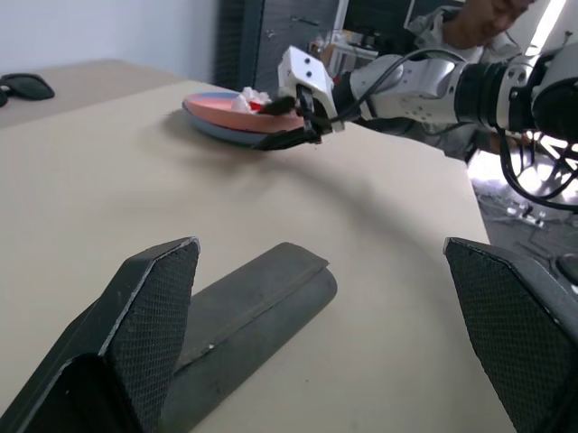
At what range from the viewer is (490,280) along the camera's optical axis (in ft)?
0.258

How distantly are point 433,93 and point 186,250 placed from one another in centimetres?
34.9

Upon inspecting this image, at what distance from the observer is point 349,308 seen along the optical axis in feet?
0.916

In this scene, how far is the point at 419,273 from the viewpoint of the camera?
0.333 metres

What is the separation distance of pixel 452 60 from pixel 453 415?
33.8 centimetres

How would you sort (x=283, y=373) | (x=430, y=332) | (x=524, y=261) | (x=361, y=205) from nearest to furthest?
(x=524, y=261)
(x=283, y=373)
(x=430, y=332)
(x=361, y=205)

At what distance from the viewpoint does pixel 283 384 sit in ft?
0.700

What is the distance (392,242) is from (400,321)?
11.2cm

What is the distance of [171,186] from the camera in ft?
1.278

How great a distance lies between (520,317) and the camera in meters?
0.068

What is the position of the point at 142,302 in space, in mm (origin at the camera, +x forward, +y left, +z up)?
(68, 28, -16)

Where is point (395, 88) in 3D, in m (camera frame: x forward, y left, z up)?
(0.392, -0.117, 0.145)

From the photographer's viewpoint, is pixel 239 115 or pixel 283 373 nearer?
pixel 283 373

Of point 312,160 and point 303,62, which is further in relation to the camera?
point 312,160

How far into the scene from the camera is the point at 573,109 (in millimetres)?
279

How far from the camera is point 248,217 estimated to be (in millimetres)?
365

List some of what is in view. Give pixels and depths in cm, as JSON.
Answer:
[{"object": "person", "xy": [470, 17], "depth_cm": 94.8}]
